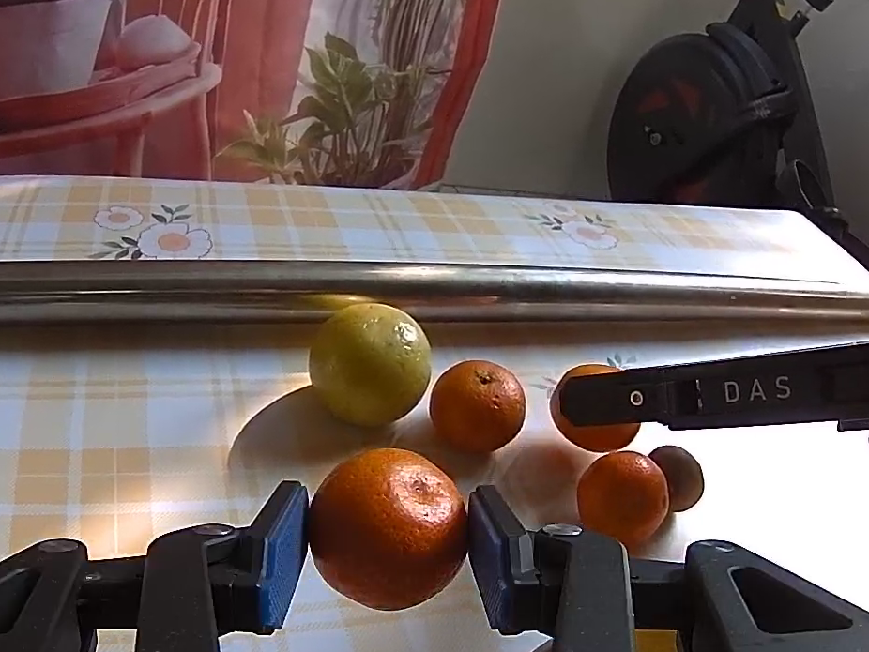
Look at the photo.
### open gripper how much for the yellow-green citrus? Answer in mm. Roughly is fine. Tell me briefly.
Measured across, the yellow-green citrus comes to 46 mm.

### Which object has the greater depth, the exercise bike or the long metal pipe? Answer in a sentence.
Comparing the exercise bike with the long metal pipe, the object at greater depth is the exercise bike.

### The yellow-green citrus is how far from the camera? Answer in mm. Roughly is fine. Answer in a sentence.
The distance between the lens and the yellow-green citrus is 256 mm.

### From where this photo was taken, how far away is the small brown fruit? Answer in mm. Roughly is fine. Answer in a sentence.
The estimated depth of the small brown fruit from the camera is 260 mm.

